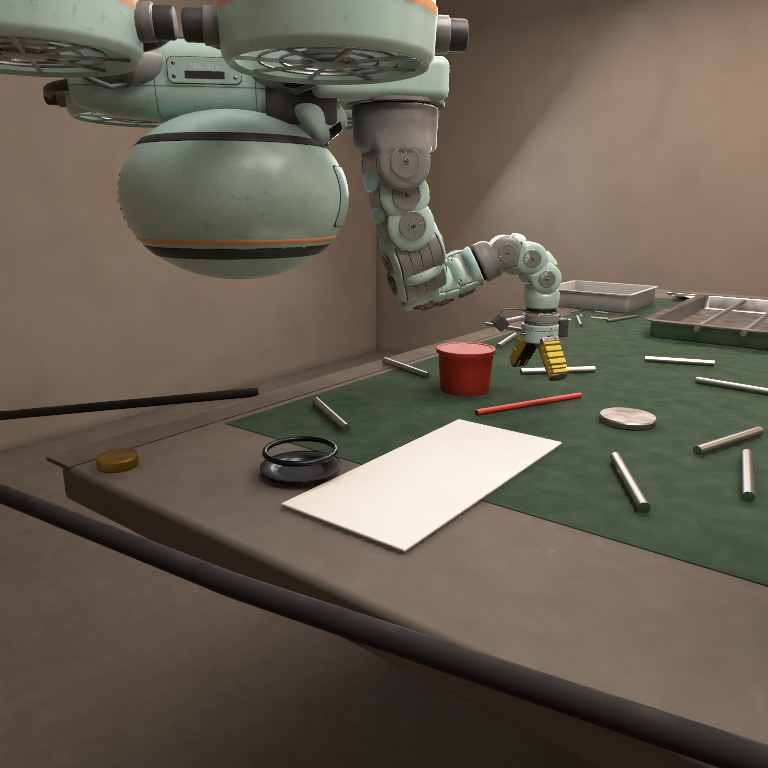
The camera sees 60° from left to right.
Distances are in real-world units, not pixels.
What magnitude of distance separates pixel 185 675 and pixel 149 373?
7.554ft

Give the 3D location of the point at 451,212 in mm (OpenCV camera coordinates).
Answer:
(466, -1184, 4565)

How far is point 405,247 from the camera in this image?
102.9 cm

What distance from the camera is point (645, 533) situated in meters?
0.801

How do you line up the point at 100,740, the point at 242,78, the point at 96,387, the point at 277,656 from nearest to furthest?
1. the point at 242,78
2. the point at 100,740
3. the point at 277,656
4. the point at 96,387

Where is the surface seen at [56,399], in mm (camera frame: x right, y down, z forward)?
(-1601, 76, 3232)

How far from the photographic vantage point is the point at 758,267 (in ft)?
11.525

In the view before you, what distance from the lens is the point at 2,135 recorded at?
2.854 metres

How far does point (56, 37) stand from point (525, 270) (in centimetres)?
83.1

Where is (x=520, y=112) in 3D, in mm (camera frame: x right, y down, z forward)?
(852, -1694, 4125)

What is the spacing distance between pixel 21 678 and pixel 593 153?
3756mm

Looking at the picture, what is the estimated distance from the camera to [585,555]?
0.754m

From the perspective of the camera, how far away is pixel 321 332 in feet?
15.370

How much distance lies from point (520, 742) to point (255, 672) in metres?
0.643

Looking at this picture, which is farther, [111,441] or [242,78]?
[111,441]

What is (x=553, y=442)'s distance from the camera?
1094mm

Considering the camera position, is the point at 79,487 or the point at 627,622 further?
the point at 79,487

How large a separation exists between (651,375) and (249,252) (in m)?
1.046

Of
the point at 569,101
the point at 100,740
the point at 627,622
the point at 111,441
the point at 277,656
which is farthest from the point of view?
the point at 569,101

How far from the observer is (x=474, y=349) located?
4.562ft

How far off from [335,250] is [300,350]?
0.758 m

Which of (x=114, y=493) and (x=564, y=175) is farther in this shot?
(x=564, y=175)

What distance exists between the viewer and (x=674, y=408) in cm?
129.7
